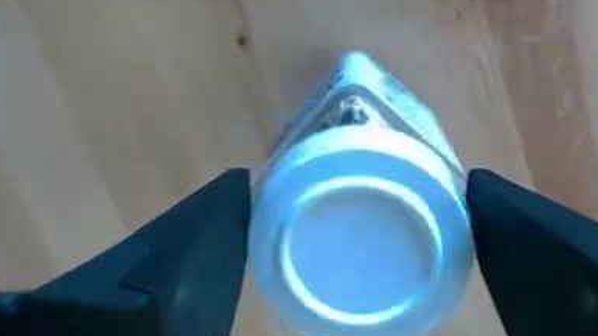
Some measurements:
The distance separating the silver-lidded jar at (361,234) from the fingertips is 0.020 m.
